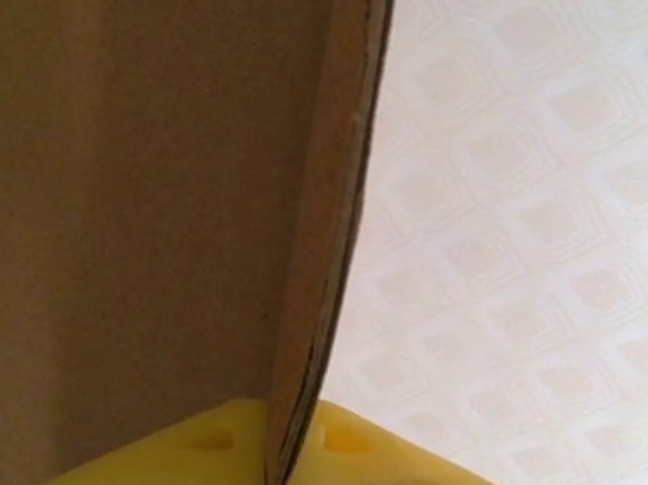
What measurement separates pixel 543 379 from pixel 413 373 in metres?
0.078

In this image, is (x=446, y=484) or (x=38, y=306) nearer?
(x=446, y=484)

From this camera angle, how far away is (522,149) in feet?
1.254

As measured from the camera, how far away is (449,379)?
0.452 metres

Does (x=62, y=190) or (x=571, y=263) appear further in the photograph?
(x=571, y=263)

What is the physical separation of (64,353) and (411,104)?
0.917 feet

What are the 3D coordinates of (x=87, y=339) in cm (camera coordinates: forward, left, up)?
(14.6, 5.0, -2.0)

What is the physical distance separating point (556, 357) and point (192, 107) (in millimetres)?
352

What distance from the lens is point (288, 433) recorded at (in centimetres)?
7.5

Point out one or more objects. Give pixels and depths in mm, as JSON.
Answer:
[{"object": "wall", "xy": [634, 154], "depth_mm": 369}]

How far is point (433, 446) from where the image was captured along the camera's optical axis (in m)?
0.477

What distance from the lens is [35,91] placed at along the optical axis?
0.429ft

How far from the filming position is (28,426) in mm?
154

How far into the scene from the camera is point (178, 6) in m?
0.120

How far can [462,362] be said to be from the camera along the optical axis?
445 millimetres

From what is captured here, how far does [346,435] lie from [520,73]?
12.59 inches

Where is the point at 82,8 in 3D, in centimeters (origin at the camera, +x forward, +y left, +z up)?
(12.4, 4.4, 4.3)

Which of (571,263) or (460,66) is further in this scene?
(571,263)
